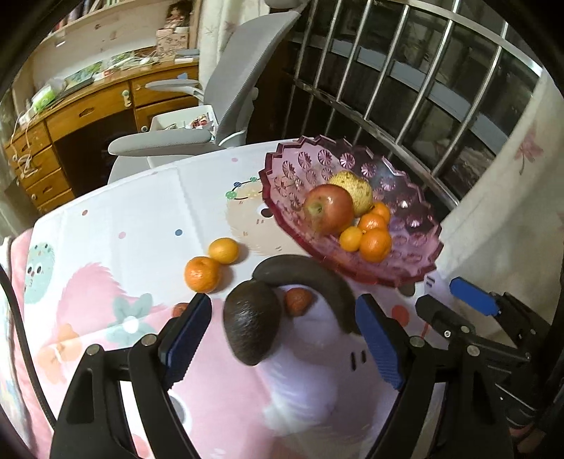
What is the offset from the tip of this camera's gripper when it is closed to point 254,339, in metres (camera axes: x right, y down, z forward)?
(-0.022, 0.051, 0.043)

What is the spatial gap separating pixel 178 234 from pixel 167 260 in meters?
0.040

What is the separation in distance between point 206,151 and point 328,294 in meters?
0.391

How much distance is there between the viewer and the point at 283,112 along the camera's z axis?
0.773 metres

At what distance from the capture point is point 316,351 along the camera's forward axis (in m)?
0.213

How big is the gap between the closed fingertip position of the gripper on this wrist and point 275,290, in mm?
119

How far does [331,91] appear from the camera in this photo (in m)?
0.540

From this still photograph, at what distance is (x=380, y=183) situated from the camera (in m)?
0.352

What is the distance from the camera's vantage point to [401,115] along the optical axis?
0.394 meters

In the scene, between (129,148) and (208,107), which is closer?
(129,148)

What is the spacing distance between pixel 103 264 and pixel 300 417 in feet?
0.989

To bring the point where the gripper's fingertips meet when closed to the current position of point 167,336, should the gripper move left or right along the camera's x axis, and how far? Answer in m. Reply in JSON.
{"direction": "left", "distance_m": 0.047}

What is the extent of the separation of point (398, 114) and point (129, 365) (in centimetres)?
59.2

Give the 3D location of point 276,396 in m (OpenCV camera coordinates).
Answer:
(-0.005, 0.158, 0.179)

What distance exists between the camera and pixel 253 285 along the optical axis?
0.197 metres

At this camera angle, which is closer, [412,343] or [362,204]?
[412,343]

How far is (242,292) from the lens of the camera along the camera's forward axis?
190mm

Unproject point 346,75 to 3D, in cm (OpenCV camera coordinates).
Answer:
(18.2, -45.6, 45.5)

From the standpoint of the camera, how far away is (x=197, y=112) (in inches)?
27.91

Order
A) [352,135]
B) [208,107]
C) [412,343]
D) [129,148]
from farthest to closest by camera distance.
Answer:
[208,107], [352,135], [129,148], [412,343]

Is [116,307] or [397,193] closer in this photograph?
[116,307]

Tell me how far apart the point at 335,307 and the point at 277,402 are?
0.122 m

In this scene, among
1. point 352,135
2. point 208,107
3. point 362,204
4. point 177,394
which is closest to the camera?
point 177,394

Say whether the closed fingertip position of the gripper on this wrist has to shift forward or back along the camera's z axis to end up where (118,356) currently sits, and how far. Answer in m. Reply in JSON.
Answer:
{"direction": "back", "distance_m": 0.069}

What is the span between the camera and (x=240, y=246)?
0.273 metres

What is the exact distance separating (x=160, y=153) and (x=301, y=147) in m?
0.291

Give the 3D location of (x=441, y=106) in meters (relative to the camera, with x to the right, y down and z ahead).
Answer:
(0.340, -0.282, 0.301)
